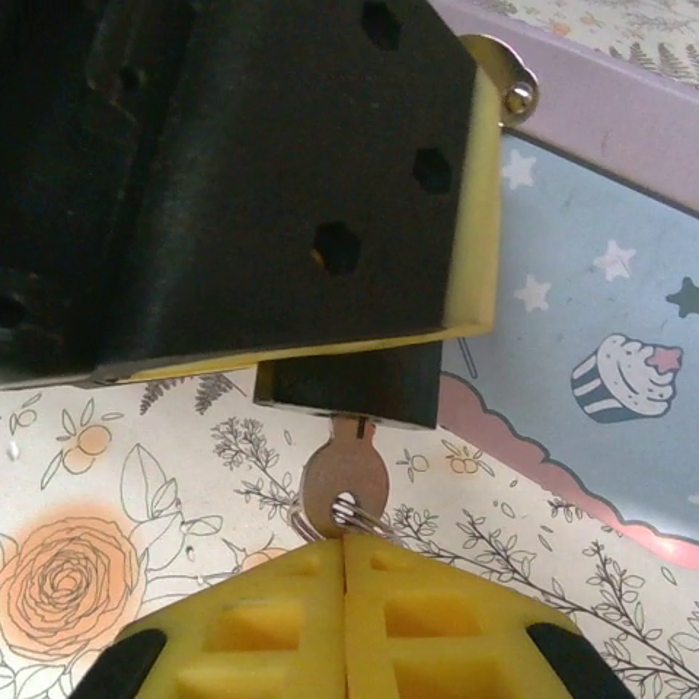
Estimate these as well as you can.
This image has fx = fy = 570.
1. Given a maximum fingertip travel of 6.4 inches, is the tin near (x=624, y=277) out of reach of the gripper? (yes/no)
no
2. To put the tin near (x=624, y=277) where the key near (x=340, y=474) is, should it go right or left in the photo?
left
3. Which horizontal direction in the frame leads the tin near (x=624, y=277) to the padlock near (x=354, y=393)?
left
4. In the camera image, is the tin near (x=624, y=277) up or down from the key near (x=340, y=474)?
up
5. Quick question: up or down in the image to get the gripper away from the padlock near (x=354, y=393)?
down
